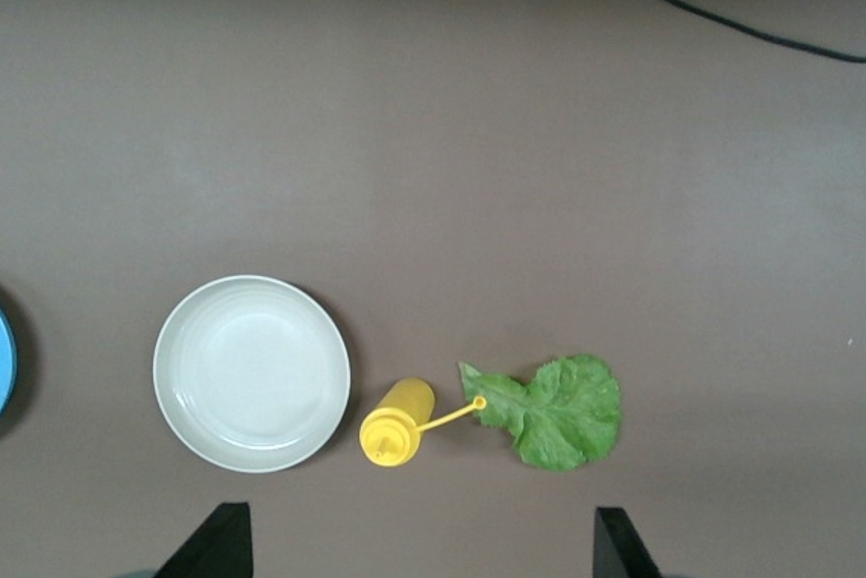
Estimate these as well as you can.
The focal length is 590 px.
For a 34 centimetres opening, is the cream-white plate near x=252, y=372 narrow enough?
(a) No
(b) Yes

(b)

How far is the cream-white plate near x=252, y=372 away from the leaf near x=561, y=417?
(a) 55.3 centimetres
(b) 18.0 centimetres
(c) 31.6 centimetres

(c)

